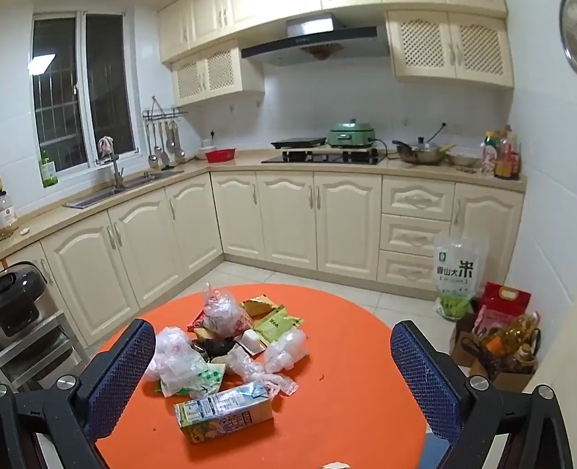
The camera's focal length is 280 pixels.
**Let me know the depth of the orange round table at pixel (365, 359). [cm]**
41.2

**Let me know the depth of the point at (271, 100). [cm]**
217.4

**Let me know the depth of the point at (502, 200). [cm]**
118.1

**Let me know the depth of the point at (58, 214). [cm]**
120.5

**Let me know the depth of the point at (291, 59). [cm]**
180.8

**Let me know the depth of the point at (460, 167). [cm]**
141.4

